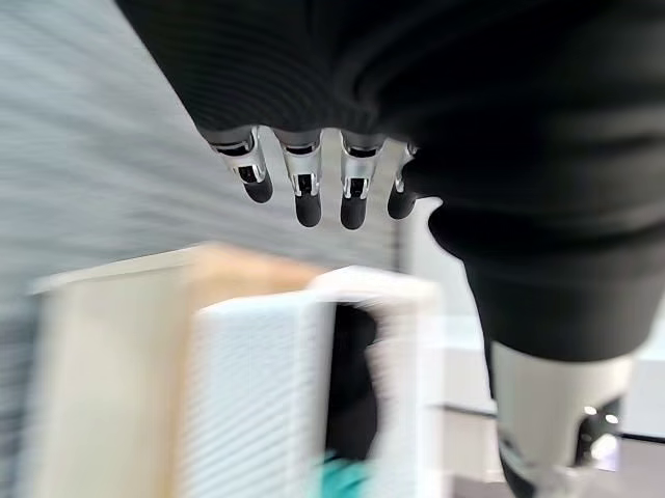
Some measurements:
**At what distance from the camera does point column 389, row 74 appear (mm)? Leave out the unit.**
53

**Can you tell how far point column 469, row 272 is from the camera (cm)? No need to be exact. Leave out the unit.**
7

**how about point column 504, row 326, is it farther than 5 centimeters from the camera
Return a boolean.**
true

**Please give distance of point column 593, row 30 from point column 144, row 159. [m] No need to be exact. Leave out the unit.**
0.71

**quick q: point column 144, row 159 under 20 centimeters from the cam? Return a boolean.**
false

